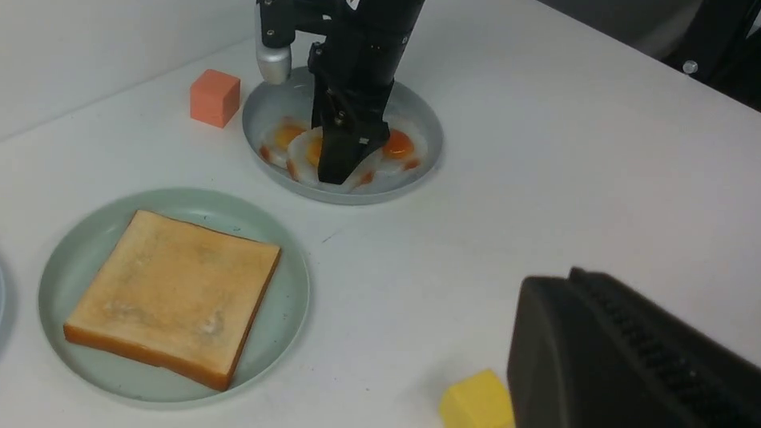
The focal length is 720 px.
<question>To pick up the toast located at (169,304), how wide is it across? Report lengths in m. Number only.</question>
<answer>0.116</answer>
